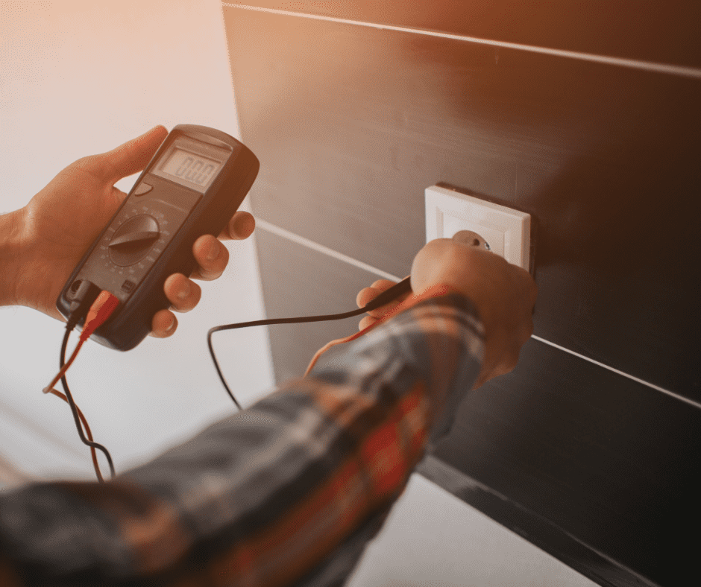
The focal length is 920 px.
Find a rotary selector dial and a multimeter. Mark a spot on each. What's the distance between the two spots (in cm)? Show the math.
Rotary selector dial: pixel (133, 240), depth ≈ 62.5 cm
Multimeter: pixel (161, 227), depth ≈ 62.5 cm
Offset in the image plane ≈ 2.1 cm
Depth offset = 62.5 - 62.5 = 0.0 cm
Total distance = √(offset in the image plane² + depth offset²) = √(2.1² + 0.0²) = 2.1 cm
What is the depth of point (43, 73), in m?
0.76
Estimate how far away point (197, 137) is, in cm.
63.3
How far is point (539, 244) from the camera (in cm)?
55.4
